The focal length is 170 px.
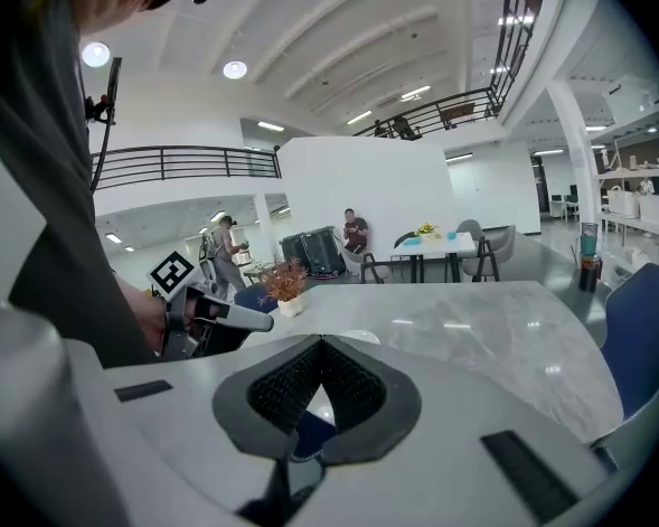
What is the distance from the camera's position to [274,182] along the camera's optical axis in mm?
4342

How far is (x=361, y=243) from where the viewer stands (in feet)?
10.472

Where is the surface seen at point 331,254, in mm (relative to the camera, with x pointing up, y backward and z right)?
(193, -3618, 49)

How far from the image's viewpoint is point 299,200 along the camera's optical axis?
4.344 metres

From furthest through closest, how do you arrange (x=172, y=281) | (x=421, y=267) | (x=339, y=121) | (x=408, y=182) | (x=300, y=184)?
(x=339, y=121)
(x=300, y=184)
(x=408, y=182)
(x=421, y=267)
(x=172, y=281)

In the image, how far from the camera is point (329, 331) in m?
0.580

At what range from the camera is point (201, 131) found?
9.200 feet

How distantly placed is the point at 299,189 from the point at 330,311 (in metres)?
4.211

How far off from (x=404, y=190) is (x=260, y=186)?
3.508 m

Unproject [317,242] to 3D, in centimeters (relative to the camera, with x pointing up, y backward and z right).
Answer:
(45.2, -354.6, -26.0)

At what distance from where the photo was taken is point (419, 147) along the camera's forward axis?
241.7cm

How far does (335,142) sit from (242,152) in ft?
8.374

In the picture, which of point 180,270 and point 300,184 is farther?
point 300,184

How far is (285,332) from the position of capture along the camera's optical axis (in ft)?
2.055

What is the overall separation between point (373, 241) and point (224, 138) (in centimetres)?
460.1

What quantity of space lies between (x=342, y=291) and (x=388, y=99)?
27.061 ft

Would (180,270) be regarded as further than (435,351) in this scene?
No

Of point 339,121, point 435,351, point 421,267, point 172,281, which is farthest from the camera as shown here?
point 339,121

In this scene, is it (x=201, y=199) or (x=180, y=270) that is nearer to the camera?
(x=180, y=270)

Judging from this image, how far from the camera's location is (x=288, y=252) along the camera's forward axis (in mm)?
4100

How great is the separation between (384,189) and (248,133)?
16.689ft

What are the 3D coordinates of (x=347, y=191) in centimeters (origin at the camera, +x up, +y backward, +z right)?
(155.6, -347.6, 39.9)

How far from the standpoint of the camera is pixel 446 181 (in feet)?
7.719
